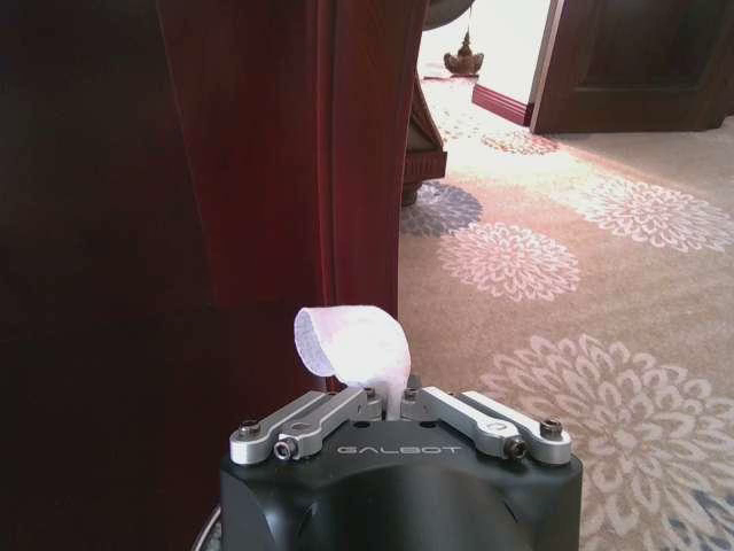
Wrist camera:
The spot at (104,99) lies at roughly 56.7 cm from the camera.
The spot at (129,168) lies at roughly 61.9 cm from the camera.
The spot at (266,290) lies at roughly 79.1 cm from the camera.
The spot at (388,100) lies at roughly 29.3 cm from the camera.
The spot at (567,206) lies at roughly 126.9 cm from the camera.
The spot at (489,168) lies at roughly 148.5 cm from the camera.
